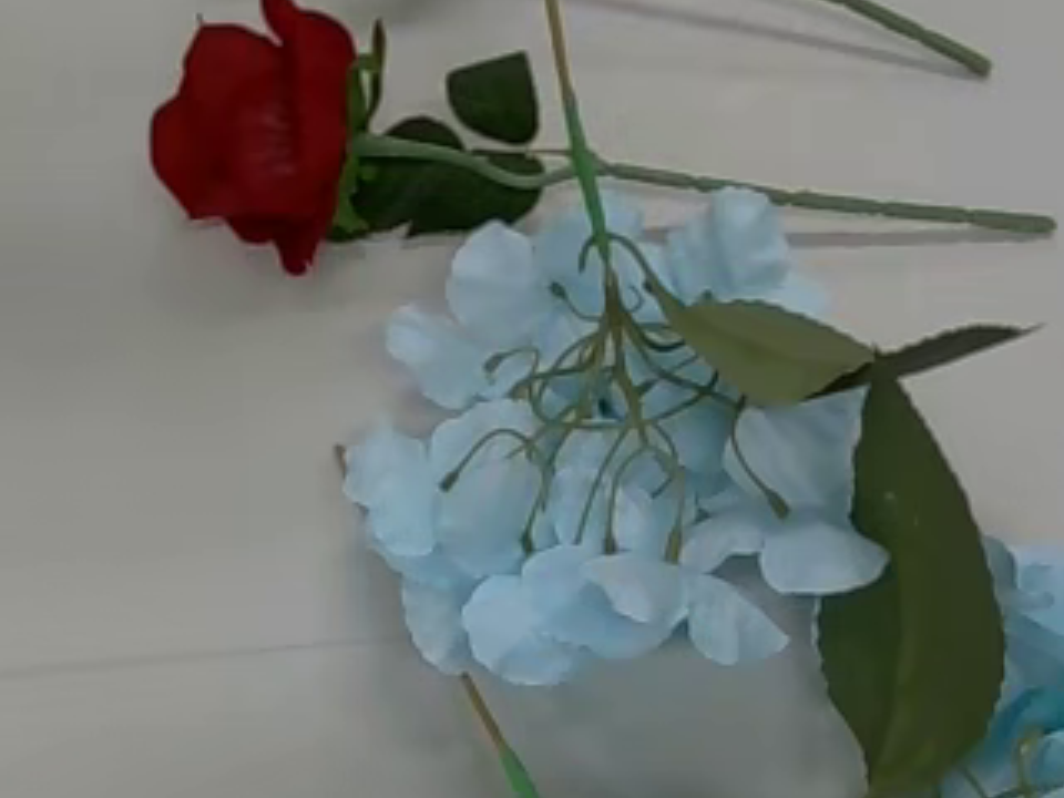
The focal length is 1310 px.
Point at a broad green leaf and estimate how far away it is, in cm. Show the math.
Location: (759, 350)
Edges: (691, 347), (870, 364)
Span in pixels = √((870 − 691)² + (364 − 347)²) = 180 px
Physical span ≈ 4.7 cm
Depth = focal length × physical span / span in pixels = 1310 × 4.7 / 180 = 34.2 cm
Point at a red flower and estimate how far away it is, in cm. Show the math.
Location: (261, 137)
Edges: (219, 218), (320, 15)
Span in pixels = √((320 − 219)² + (218 − 15)²) = 227 px
Physical span ≈ 7.5 cm
Depth = focal length × physical span / span in pixels = 1310 × 7.5 / 227 = 43.3 cm
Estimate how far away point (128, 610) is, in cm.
41.3
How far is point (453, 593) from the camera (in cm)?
37.3
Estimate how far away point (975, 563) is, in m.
0.32
